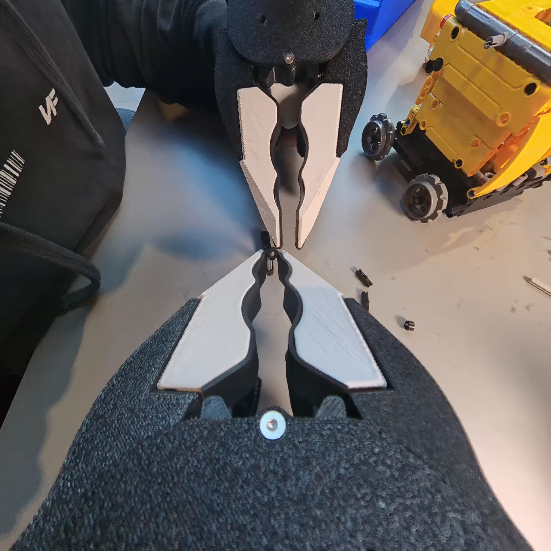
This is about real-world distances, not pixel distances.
What is the direct line distance between pixel column 249, row 414 and pixel column 472, row 424?
144 mm.
Are the camera and pixel column 315, row 412 separated by more than 200 mm?
No.
Give me the range from the camera to pixel column 249, row 414.
152 mm.
